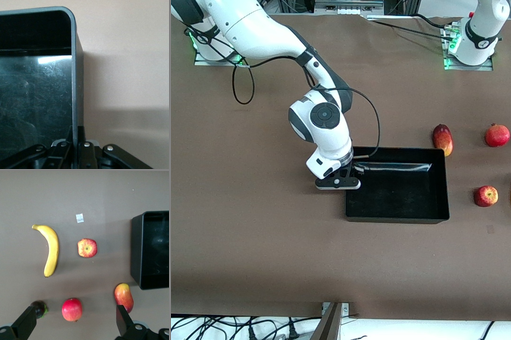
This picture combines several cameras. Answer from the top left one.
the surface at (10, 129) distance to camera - 239 mm.
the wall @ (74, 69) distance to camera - 124 mm.
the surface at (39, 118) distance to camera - 232 mm.
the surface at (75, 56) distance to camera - 123 mm.
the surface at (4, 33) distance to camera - 174 mm.
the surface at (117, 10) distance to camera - 234 mm.
